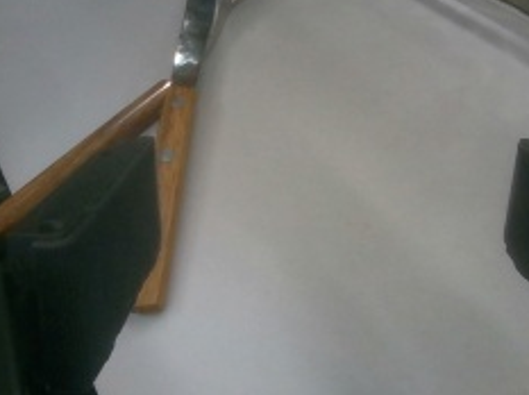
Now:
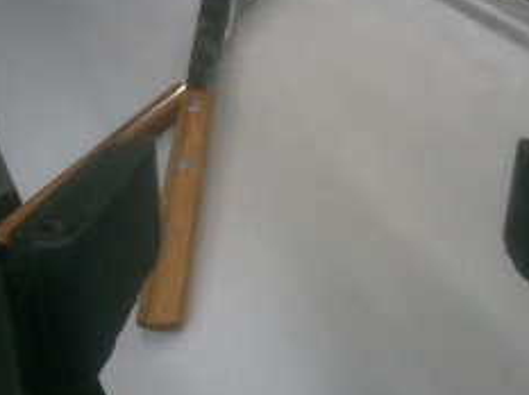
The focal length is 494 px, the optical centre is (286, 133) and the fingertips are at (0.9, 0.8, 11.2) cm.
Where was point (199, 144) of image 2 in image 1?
[182, 137]
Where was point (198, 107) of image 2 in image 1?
[182, 103]
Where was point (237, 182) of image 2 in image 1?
[219, 174]
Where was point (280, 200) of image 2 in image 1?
[261, 191]
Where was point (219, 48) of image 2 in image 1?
[203, 47]
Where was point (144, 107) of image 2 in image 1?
[129, 103]
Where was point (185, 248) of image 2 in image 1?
[166, 235]
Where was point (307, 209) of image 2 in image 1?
[288, 199]
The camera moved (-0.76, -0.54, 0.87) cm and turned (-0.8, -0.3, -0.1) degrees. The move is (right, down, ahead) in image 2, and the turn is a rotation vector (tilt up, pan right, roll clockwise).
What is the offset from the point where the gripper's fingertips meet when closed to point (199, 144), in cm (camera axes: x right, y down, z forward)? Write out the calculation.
In image 1: (182, 137)
Lens distortion: small
Corrected for the turn = (182, 137) rotated by (0.8, 0.3, 0.1) degrees = (185, 130)
Parallax in x = 185 - 199 = -14 px
Pixels from centre = 185 - 286 = -101 px
Depth = (focal length * move right - pixels from centre * move ahead) / parallax = (494 * (-0.76) - (-101) * 0.87) / (-14) = (-375.44 - (-87.87)) / (-14) = -287.57 / (-14) = 20.5 cm
Right of the camera = (x - centre x) * depth / focal length = (199 - 286) * 20.5 / 494 = -3.6 cm
Down from the camera = (y - centre y) * depth / focal length = (144 - 133) * 20.5 / 494 = 0.5 cm
From the fingertips = (right, down, depth) - fingertips = (-3.6, 0.5, 20.5) - (0.9, 0.8, 11.2) = (-4.5, -0.3, 9.3) cm
If I closed now, would that point be between the fingertips? no
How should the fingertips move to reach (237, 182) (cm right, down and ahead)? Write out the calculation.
In image 1: (219, 174)
Lens distortion: small
Corrected for the turn = (219, 174) rotated by (0.8, 0.3, 0.1) degrees = (222, 167)
Parallax in x = 222 - 237 = -15 px
Pixels from centre = 222 - 286 = -64 px
Depth = (focal length * move right - pixels from centre * move ahead) / parallax = (494 * (-0.76) - (-64) * 0.87) / (-15) = (-375.44 - (-55.68)) / (-15) = -319.76 / (-15) = 21.3 cm
Right of the camera = (x - centre x) * depth / focal length = (237 - 286) * 21.3 / 494 = -2.1 cm
Down from the camera = (y - centre y) * depth / focal length = (182 - 133) * 21.3 / 494 = 2.1 cm
From the fingertips = (right, down, depth) - fingertips = (-2.1, 2.1, 21.3) - (0.9, 0.8, 11.2) = (-3.0, 1.3, 10.1) cm
If I closed now, would that point be between the fingertips? no
